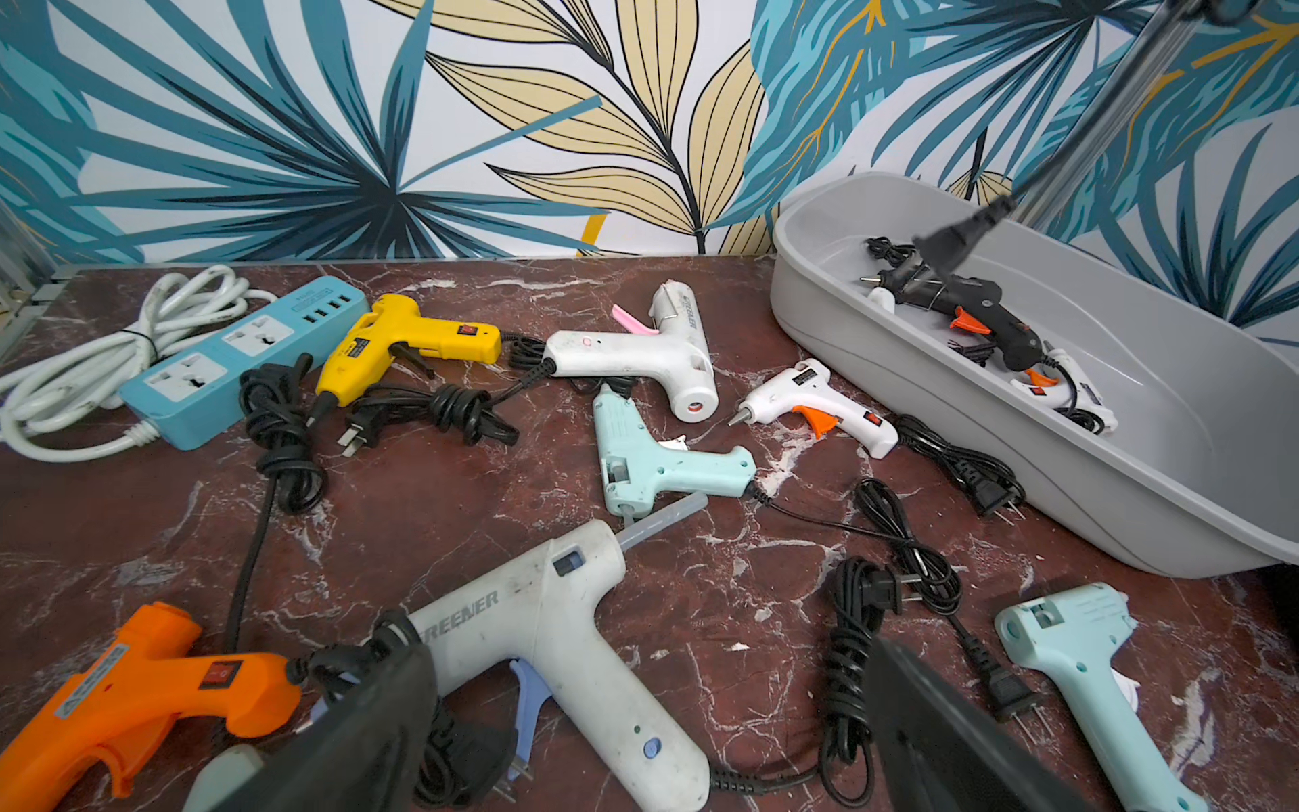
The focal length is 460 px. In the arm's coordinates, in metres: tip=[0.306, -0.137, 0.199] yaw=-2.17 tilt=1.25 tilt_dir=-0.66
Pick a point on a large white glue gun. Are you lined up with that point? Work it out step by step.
Large white glue gun: pixel (525, 613)
Where the gripper would land if lowered vertically: (579, 787)
Offset right in the picture: about -0.038 m
Offset up in the picture: about 0.063 m
Picture right, in the arm's axes = (cos(yaw), sin(yaw)) = (cos(-2.17), sin(-2.17)) = (-0.564, -0.826)
Picture up, in the arm's axes = (-sin(yaw), cos(yaw)) = (0.826, -0.564)
Move = offset right * picture right + offset up * picture up = -0.038 * (-0.564, -0.826) + 0.063 * (0.826, -0.564) = (0.073, -0.004) m
Goal = tip + move = (0.306, -0.137) + (0.073, -0.004) = (0.379, -0.141) m
Length of the move = sqrt(0.073^2 + (-0.004)^2) = 0.073 m
Lined up (within 0.02 m)? 0.073 >= 0.02, so no
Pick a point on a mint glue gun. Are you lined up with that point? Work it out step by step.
Mint glue gun: pixel (1062, 635)
Where the gripper would land if lowered vertically: (579, 787)
Offset right in the picture: about 0.299 m
Offset up in the picture: about 0.075 m
Picture right, in the arm's axes = (cos(yaw), sin(yaw)) = (cos(-2.17), sin(-2.17)) = (-0.564, -0.826)
Picture up, in the arm's axes = (-sin(yaw), cos(yaw)) = (0.826, -0.564)
Move = offset right * picture right + offset up * picture up = 0.299 * (-0.564, -0.826) + 0.075 * (0.826, -0.564) = (-0.107, -0.289) m
Goal = tip + move = (0.306, -0.137) + (-0.107, -0.289) = (0.199, -0.426) m
Length of the move = sqrt((-0.107)^2 + (-0.289)^2) = 0.308 m
Lined up (within 0.02 m)? 0.308 >= 0.02, so no
